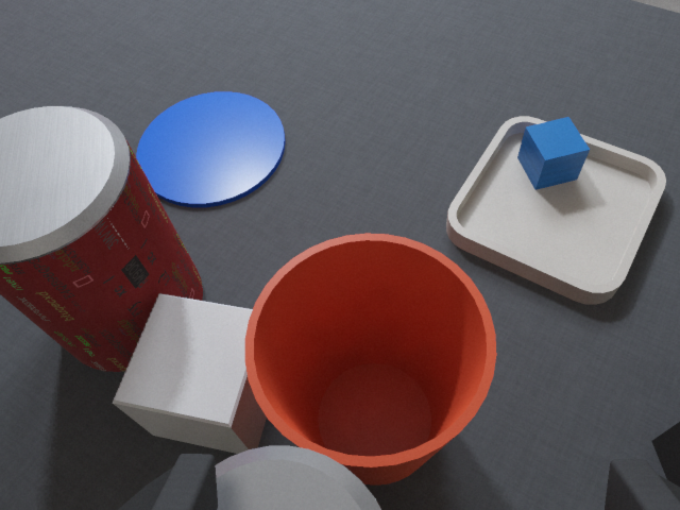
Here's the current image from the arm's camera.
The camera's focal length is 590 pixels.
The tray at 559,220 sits 31.3 centimetres from the camera.
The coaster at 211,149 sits 35.7 centimetres from the camera.
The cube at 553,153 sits 30.6 centimetres from the camera.
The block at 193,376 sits 23.1 centimetres from the camera.
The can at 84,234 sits 20.2 centimetres from the camera.
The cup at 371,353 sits 26.9 centimetres from the camera.
